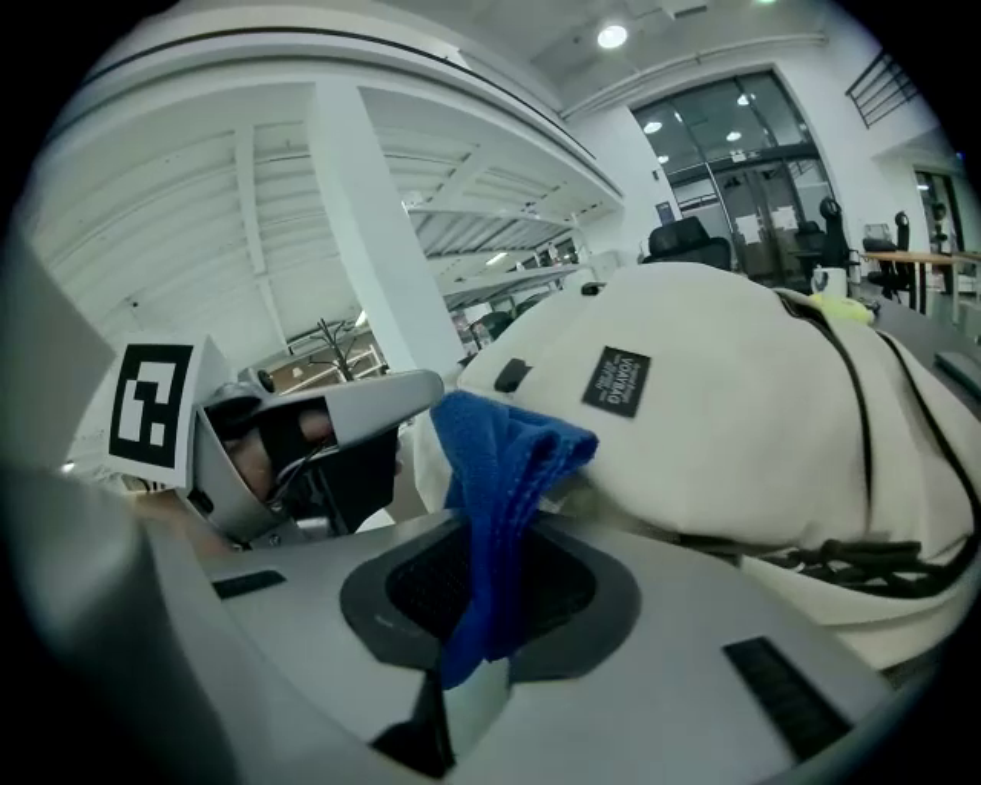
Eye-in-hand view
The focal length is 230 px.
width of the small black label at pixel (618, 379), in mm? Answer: I'd put it at 29 mm.
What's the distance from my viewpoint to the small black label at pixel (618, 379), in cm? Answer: Around 12.2 cm.
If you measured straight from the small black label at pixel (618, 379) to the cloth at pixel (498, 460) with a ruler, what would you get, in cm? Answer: Around 8.1 cm.
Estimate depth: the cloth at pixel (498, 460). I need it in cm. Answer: Approximately 9.6 cm.
